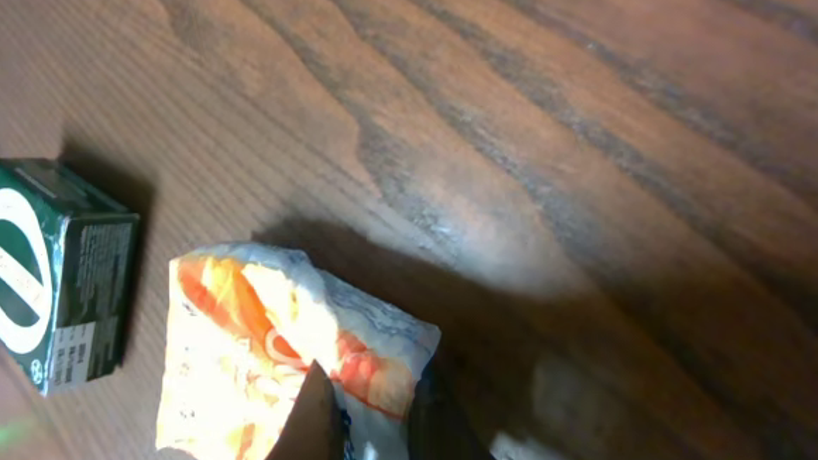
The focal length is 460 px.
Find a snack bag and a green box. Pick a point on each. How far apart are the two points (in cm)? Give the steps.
Snack bag: at (268, 316), depth: about 10.0 cm
Green box: at (54, 232), depth: about 13.7 cm
Difference in the image plane: about 7.4 cm
Depth difference = 13.7 - 10.0 = 3.7 cm
Distance = sqrt(difference in the image plane^2 + depth difference^2) = sqrt(7.4^2 + 3.7^2) = 8.3 cm
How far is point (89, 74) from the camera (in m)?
0.16
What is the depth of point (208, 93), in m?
0.13
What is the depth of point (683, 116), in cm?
7.4
